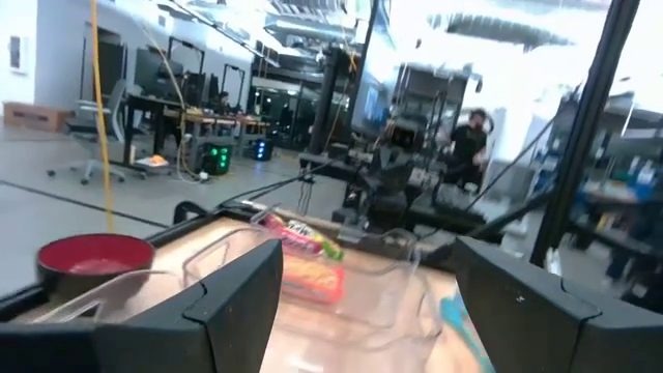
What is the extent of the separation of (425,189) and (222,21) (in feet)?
19.343

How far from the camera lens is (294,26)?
5409 mm

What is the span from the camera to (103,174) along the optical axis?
12.697ft

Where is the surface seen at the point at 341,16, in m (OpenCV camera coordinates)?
(0.113, -2.718, 5.225)

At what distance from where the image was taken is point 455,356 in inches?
17.57

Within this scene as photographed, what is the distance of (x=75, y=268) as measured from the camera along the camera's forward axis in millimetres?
394

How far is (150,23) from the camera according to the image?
507.8 centimetres

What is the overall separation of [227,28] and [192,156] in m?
2.319

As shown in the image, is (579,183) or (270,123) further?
(270,123)

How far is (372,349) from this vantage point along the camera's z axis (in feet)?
1.397

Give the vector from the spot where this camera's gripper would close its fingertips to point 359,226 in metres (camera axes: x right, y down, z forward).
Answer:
(0.052, 0.069, 0.699)

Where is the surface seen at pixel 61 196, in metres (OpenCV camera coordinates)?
(-2.481, 0.060, 3.020)

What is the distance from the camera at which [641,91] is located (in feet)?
10.515

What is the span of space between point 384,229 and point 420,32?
13.951ft

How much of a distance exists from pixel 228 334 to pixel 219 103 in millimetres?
5730

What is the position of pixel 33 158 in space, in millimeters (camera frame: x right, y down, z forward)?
(-3566, -377, 3938)

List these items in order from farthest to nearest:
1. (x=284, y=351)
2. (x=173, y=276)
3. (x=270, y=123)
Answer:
(x=270, y=123) → (x=173, y=276) → (x=284, y=351)

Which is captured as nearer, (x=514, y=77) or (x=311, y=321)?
(x=311, y=321)

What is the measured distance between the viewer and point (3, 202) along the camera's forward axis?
2652 millimetres

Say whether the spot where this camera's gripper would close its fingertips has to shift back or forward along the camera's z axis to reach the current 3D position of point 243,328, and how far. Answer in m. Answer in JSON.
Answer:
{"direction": "back", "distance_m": 0.035}

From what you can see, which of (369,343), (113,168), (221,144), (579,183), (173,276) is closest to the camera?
(369,343)

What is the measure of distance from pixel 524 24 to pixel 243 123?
418.1 centimetres

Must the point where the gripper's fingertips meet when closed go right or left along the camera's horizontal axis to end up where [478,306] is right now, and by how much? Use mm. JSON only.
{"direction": "right", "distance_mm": 29}

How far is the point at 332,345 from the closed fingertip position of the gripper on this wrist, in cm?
35.7

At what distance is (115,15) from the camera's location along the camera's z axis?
4887 mm

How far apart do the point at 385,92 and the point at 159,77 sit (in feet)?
12.653

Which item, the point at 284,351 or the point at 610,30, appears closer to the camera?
the point at 284,351
